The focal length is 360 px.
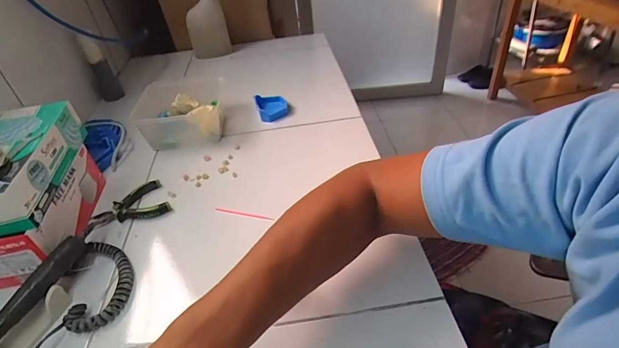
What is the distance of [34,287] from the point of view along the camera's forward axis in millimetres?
413

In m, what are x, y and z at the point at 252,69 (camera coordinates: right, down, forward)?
(-0.164, -0.302, 1.040)

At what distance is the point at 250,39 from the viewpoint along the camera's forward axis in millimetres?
1085

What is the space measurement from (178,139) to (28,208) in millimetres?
282

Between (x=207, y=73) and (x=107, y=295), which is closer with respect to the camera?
(x=107, y=295)

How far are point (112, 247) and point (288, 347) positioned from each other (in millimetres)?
281

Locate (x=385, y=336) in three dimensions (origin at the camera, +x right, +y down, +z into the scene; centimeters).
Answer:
(8.0, 17.1, 38.0)

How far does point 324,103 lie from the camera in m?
1.217

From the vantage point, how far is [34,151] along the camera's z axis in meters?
0.444

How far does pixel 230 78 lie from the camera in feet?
3.472

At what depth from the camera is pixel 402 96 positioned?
2022mm

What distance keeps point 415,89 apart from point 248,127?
1525mm

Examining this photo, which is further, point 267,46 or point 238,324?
point 267,46

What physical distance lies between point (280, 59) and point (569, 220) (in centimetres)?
88.4

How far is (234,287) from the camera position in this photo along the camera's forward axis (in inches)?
11.95

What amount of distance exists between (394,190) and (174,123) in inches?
17.18

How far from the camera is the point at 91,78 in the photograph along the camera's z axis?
787 millimetres

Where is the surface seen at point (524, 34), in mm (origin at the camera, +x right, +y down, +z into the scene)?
(1084, -704, 1823)

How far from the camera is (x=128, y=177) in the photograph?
0.622 meters

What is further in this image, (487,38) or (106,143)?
(487,38)

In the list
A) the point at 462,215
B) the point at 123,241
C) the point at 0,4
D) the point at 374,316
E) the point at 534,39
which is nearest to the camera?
the point at 462,215

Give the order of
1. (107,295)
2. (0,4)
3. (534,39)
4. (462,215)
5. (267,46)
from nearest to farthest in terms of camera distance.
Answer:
(462,215) → (107,295) → (0,4) → (267,46) → (534,39)

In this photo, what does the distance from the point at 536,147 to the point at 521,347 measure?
0.385 metres
